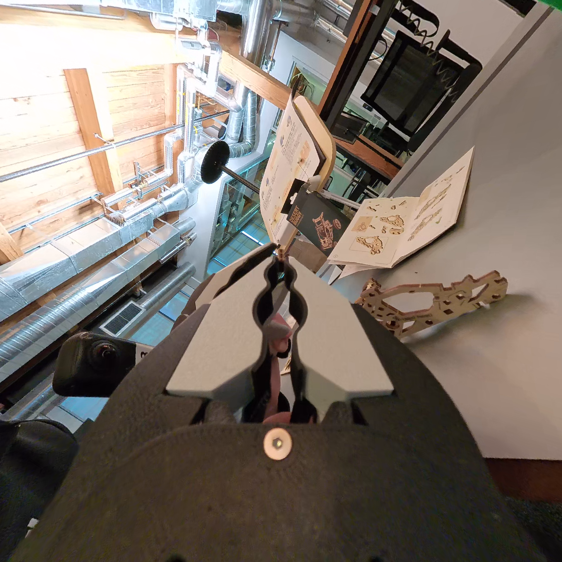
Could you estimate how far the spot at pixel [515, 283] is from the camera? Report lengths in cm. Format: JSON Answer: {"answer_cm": 13.1}
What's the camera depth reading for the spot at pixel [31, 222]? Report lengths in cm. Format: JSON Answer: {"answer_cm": 253.7}
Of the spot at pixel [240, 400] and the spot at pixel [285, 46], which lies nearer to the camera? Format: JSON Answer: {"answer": "spot at pixel [240, 400]"}
